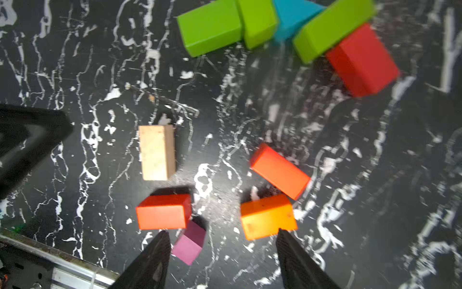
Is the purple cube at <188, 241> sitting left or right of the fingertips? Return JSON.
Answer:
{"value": "left"}
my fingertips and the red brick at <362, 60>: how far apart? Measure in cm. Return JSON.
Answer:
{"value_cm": 19.3}
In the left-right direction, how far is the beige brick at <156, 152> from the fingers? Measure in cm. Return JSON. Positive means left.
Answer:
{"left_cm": 7.7}
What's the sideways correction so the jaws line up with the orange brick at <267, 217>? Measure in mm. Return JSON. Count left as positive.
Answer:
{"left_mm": -47}
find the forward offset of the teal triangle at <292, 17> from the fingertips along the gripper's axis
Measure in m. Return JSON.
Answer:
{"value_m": 0.126}
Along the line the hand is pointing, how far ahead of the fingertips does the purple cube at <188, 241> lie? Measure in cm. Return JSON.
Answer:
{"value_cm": 6.3}
